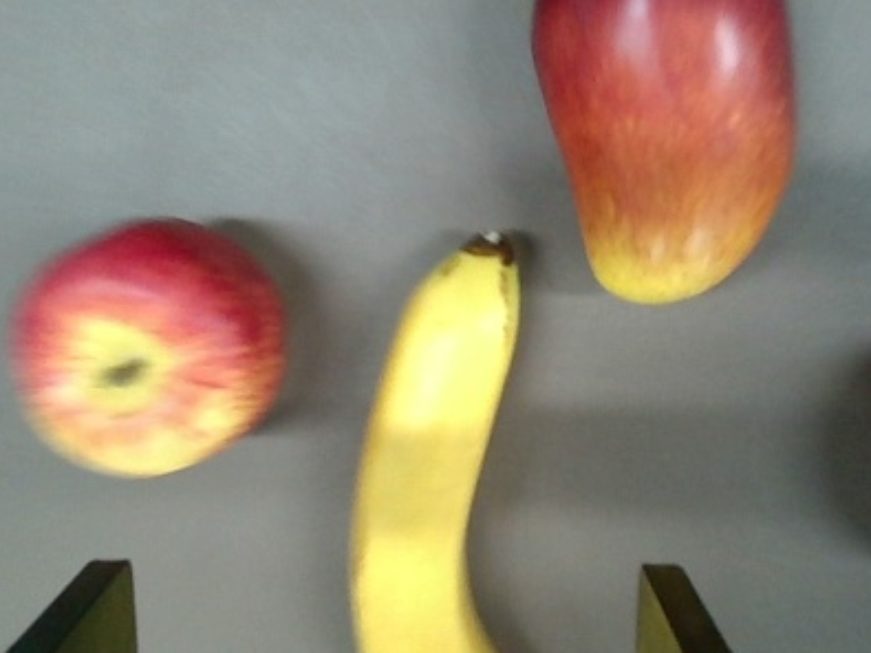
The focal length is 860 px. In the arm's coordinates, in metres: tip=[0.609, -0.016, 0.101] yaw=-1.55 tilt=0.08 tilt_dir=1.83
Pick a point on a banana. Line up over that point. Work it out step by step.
Banana: pixel (426, 519)
Where the gripper would land: (427, 462)
Error right in the image ≈ 0.000 m
Error up in the image ≈ -0.018 m
Image right, in the arm's axes = (cos(yaw), sin(yaw)) = (cos(-1.55), sin(-1.55)) = (0.021, -1.000)
Image up, in the arm's axes = (-sin(yaw), cos(yaw)) = (1.000, 0.021)
Move = error right × image right + error up × image up = 0.000 × (0.021, -1.000) + (-0.018) × (1.000, 0.021) = (-0.018, 0.000) m
Target = tip + move = (0.609, -0.016) + (-0.018, 0.000) = (0.591, -0.016) m
Length of the move = √((-0.018)² + 0.000²) = 0.018 m
Lined up before the move (within 0.02 m)? 0.018 < 0.02, so yes
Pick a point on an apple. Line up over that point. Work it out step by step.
Apple: pixel (144, 347)
Where the gripper would land: (427, 462)
Error right in the image ≈ -0.071 m
Error up in the image ≈ 0.040 m
Image right, in the arm's axes = (cos(yaw), sin(yaw)) = (cos(-1.55), sin(-1.55)) = (0.021, -1.000)
Image up, in the arm's axes = (-sin(yaw), cos(yaw)) = (1.000, 0.021)
Move = error right × image right + error up × image up = -0.071 × (0.021, -1.000) + 0.040 × (1.000, 0.021) = (0.039, 0.072) m
Target = tip + move = (0.609, -0.016) + (0.039, 0.072) = (0.648, 0.056) m
Length of the move = √(0.039² + 0.072²) = 0.082 m
Lined up before the move (within 0.02 m)? 0.082 ≥ 0.02, so no
